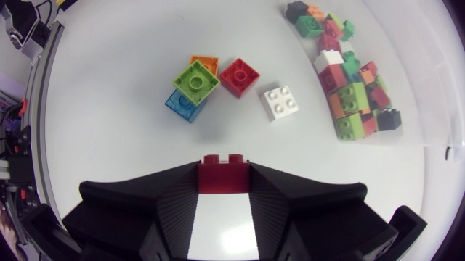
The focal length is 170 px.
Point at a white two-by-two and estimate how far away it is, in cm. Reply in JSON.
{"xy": [280, 103], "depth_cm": 17.1}
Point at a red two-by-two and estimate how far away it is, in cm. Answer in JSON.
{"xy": [240, 76], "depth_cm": 18.1}
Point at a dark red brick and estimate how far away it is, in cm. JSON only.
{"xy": [223, 176], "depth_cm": 9.6}
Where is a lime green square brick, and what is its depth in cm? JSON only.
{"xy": [196, 82], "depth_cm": 15.7}
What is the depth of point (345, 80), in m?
0.148
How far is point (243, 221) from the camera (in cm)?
16.3
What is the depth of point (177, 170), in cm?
7.5
